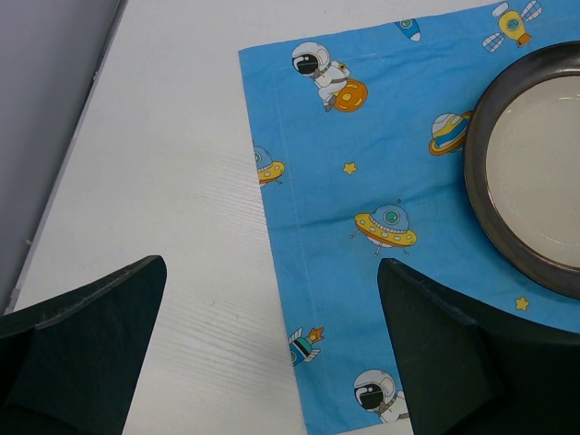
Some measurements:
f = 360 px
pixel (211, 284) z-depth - 323 mm
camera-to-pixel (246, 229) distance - 328 mm
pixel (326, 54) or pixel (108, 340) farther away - pixel (326, 54)
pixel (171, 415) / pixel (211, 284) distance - 120 mm
